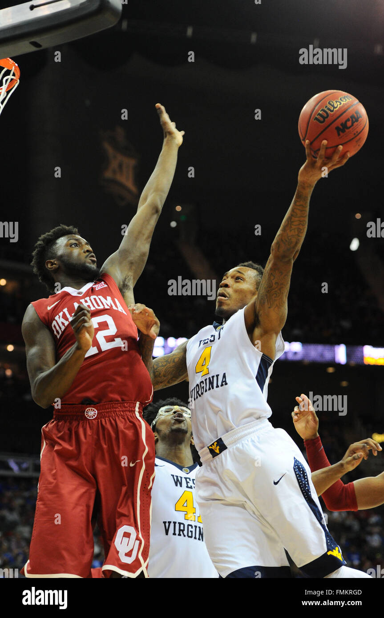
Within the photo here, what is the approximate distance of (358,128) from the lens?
12.2 feet

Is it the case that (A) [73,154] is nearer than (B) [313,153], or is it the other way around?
(B) [313,153]

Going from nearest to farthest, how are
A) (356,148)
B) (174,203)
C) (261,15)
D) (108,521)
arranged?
(108,521)
(356,148)
(261,15)
(174,203)

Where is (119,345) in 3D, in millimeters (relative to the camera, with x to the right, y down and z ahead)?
(-362, 182, 3428)

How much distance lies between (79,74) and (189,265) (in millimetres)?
6151

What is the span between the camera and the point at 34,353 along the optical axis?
337 centimetres

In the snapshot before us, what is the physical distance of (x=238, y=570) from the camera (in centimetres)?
336

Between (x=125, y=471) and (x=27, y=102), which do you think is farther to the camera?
(x=27, y=102)

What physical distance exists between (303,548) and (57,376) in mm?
1476

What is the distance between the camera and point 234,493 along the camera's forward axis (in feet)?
11.6

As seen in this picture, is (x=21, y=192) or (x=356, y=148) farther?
(x=21, y=192)

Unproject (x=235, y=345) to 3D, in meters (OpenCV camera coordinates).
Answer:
(0.24, 0.21, 3.87)

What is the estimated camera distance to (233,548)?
343 cm

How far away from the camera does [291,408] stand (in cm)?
1920

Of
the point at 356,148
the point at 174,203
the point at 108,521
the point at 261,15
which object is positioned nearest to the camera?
the point at 108,521

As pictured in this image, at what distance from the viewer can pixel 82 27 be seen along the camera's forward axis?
8.94ft

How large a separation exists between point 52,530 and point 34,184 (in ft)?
45.3

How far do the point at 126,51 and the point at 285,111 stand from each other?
4.07 m

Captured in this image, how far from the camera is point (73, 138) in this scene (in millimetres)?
15633

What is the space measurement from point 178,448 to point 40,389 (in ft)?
6.37

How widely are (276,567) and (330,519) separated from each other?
11.9 m

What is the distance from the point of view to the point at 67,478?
3.10 m

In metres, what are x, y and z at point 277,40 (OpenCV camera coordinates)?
(1.91, -5.97, 15.16)
